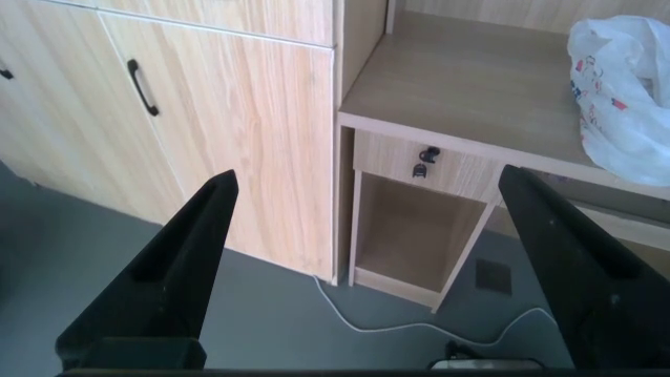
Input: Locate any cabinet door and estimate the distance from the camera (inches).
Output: (231, 124), 26.1 inches
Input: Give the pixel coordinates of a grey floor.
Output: (262, 313)
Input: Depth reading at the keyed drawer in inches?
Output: The camera is 23.4 inches from the keyed drawer.
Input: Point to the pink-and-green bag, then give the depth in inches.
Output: I can't tell, because I don't see any pink-and-green bag.
